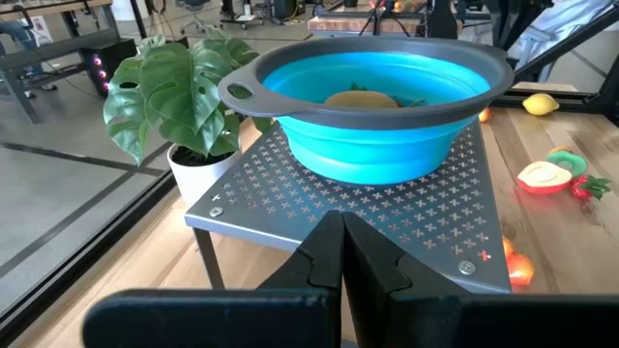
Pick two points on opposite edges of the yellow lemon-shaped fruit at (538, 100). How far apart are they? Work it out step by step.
Actual span: about 4.8 cm
Edge pixels: (535, 93), (545, 114)
Span in the image = sqrt((545 - 535)^2 + (114 - 93)^2) = 23 px
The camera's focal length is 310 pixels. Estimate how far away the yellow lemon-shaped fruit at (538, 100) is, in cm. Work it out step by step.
Depth = focal length * actual span / span in the image = 310 * 4.8 / 23 = 64.7 cm
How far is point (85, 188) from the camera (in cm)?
187.5
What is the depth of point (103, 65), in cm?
288.7
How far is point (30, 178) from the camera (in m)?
1.98
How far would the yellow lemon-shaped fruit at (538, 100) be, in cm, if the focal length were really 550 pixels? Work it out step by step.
Depth = focal length * actual span / span in the image = 550 * 4.8 / 23 = 114.8 cm
